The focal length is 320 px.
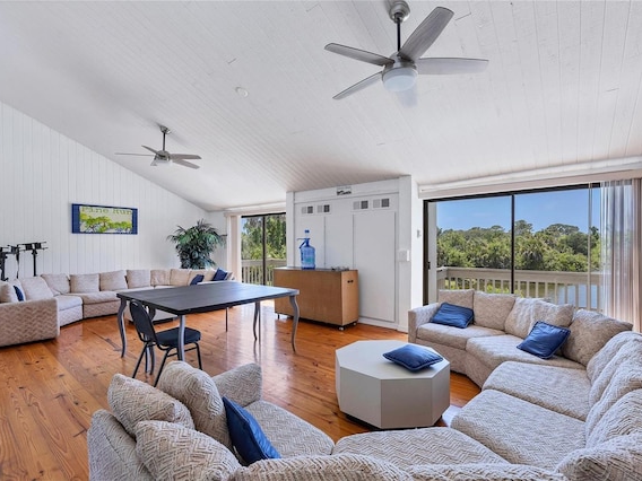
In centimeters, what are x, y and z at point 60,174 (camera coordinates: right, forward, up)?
(-486, 597, 123)

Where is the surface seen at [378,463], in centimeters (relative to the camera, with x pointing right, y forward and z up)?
(14, 79, -55)

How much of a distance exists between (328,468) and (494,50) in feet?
9.39

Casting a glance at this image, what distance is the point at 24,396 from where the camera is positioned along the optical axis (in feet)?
8.84

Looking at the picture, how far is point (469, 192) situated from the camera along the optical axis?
424cm

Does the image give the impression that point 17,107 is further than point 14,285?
Yes

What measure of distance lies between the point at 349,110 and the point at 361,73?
51 centimetres

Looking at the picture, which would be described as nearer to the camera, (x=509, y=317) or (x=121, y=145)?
(x=509, y=317)

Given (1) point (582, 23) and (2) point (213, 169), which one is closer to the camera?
(1) point (582, 23)

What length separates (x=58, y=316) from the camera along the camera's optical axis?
442 cm

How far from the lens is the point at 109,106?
450cm

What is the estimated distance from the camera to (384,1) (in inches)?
86.4

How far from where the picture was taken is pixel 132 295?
3.37m

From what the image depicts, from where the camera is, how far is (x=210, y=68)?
3.22m

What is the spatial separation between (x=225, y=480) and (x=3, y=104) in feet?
24.2

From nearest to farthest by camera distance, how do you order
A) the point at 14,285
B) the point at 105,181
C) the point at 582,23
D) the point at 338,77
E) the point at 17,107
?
the point at 582,23 → the point at 338,77 → the point at 14,285 → the point at 17,107 → the point at 105,181

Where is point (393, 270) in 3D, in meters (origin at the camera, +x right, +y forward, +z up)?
(1.09, 4.75, -0.45)

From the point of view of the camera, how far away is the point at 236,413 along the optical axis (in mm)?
1166

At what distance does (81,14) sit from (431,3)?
311 cm

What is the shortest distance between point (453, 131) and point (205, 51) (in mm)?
2615

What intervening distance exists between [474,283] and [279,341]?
9.50 ft

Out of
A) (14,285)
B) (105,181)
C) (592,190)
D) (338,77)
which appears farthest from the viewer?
(105,181)

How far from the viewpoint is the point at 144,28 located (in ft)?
9.63
